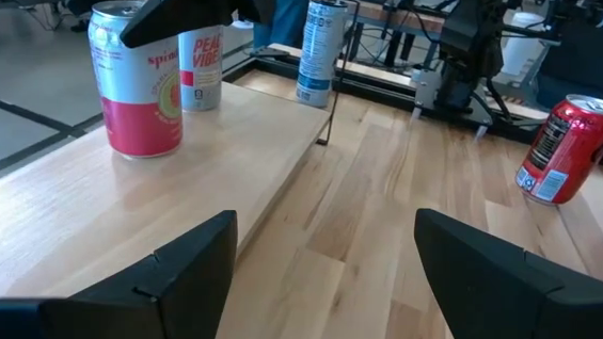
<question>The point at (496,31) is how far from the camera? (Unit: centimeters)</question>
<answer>Maybe 50.5 cm.</answer>
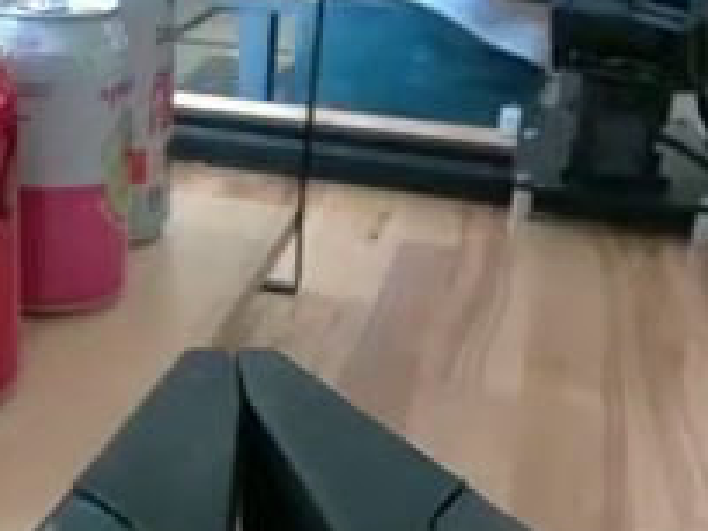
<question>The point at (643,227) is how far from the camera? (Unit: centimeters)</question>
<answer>Maybe 75.1 cm.</answer>
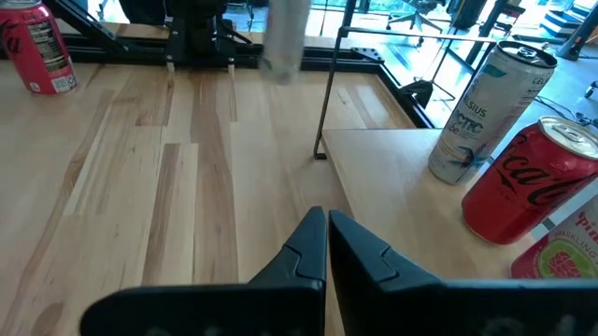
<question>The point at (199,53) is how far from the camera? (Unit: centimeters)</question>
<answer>Maybe 55.9 cm.</answer>
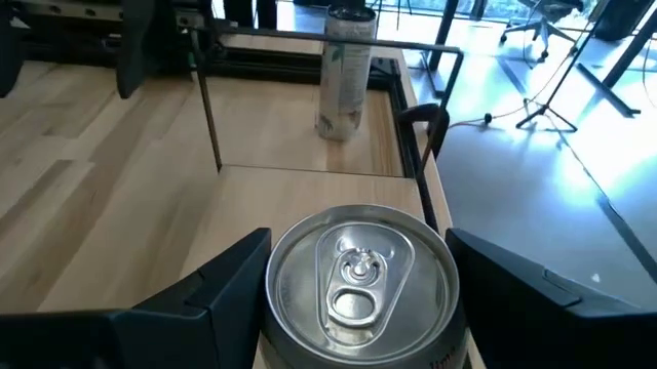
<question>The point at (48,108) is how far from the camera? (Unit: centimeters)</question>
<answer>Maybe 44.9 cm.</answer>
